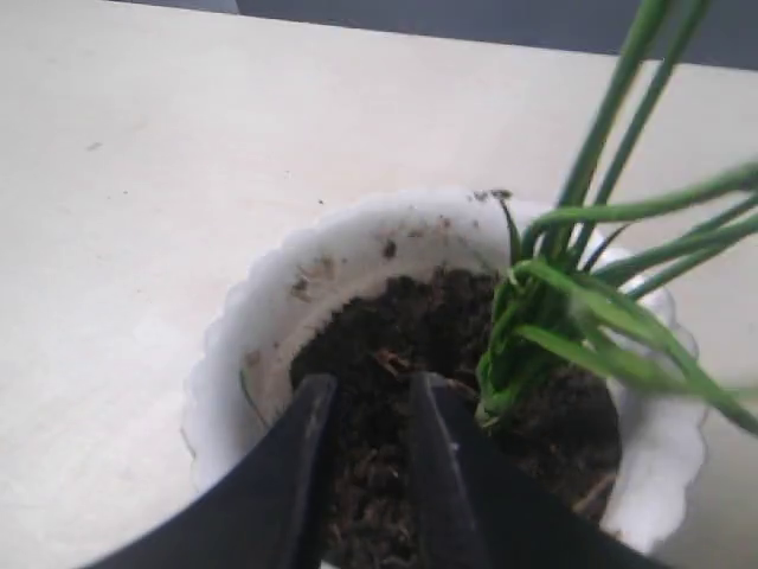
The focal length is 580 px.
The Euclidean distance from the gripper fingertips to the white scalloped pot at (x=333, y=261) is 72 millimeters.
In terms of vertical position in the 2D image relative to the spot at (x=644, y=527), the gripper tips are further up.
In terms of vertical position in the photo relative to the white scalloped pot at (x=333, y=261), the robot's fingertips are further down.
